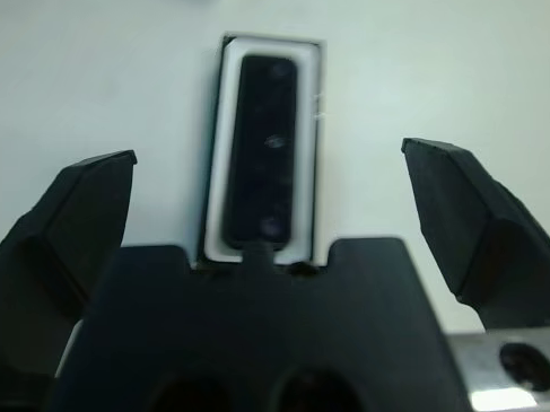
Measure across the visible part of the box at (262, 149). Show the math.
Physical span ≈ 4.5 cm
Edges: (212, 146), (317, 153)
Span in pixels = √((317 − 212)² + (153 − 146)²) = 105 px
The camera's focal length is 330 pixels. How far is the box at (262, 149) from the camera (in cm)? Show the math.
Distance = focal length × physical span / span in pixels = 330 × 4.5 / 105 = 14.1 cm
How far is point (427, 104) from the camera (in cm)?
17.8
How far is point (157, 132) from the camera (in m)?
0.163
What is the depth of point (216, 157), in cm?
14.2
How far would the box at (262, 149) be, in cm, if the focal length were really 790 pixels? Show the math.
Distance = focal length × physical span / span in pixels = 790 × 4.5 / 105 = 33.9 cm
